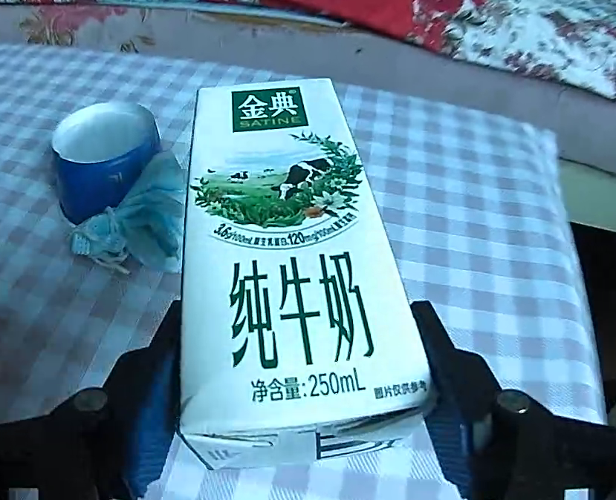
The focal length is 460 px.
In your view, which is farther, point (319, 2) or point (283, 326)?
point (319, 2)

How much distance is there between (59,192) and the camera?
0.257 metres

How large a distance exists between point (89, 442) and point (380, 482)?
5.88 inches

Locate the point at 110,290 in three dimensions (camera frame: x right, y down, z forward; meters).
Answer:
(-0.109, 0.025, 0.237)

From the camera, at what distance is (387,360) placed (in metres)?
0.097

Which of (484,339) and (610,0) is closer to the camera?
(484,339)

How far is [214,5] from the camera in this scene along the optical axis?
43.9 centimetres

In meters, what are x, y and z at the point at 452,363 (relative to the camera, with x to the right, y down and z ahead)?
(0.031, 0.025, 0.093)

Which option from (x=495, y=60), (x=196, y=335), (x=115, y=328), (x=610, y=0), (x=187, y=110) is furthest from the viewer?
(x=610, y=0)

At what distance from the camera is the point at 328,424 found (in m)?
0.090

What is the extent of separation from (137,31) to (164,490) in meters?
0.484

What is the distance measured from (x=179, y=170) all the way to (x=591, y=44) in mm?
458

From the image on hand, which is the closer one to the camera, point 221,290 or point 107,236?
point 221,290

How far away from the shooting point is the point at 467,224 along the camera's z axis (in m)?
0.293

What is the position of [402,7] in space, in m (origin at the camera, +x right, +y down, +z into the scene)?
(0.100, -0.248, 0.416)

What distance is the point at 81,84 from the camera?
377 millimetres

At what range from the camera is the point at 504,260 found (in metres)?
0.273

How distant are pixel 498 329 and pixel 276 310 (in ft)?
0.585

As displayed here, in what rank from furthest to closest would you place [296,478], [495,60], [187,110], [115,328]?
[495,60]
[187,110]
[115,328]
[296,478]

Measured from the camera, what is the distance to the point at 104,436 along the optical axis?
0.235 ft

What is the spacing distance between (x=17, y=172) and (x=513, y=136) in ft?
1.359

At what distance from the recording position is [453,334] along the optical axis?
235 mm

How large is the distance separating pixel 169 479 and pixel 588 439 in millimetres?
166
